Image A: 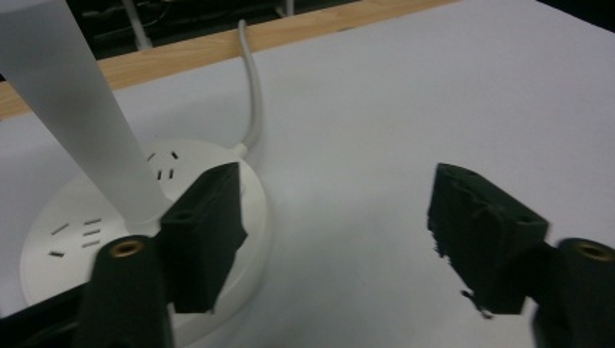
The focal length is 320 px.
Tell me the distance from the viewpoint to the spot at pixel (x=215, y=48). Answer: 35.7 centimetres
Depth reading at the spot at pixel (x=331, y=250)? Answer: 17.9 centimetres
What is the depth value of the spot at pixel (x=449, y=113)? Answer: 26.1 centimetres
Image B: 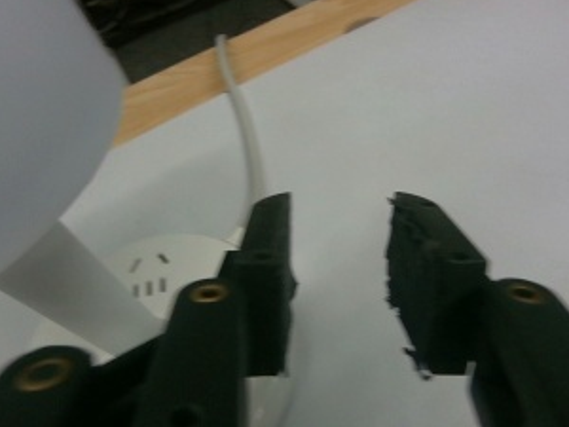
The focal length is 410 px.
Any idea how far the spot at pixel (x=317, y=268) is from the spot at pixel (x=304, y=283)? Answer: 1.1 centimetres
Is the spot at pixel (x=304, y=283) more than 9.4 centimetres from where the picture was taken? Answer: yes
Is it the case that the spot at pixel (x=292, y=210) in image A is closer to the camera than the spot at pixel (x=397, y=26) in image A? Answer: yes
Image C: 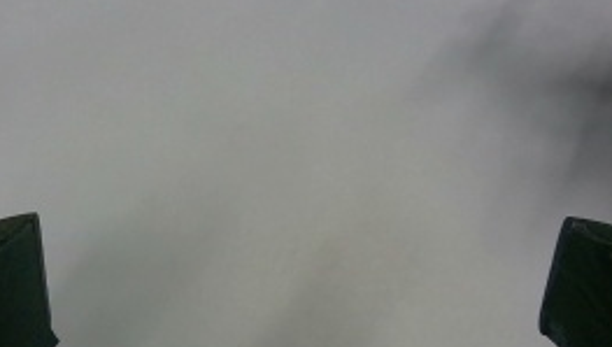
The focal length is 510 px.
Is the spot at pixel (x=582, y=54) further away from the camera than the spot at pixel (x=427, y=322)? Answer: yes
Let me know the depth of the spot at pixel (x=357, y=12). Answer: 34.5 centimetres
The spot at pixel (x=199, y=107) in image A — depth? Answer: 25.7 centimetres
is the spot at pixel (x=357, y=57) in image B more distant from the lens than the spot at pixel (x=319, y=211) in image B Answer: yes
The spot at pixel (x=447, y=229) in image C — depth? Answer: 25.0 centimetres
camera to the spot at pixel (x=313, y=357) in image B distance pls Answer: 18.9 centimetres
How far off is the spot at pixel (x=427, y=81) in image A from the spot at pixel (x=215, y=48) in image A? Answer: 23.3 centimetres
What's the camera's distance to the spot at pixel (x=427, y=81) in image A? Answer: 28.9 centimetres
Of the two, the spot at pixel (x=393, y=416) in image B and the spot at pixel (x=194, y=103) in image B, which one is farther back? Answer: the spot at pixel (x=194, y=103) in image B
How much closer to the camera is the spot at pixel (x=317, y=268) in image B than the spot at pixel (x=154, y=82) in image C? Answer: 6.0 centimetres
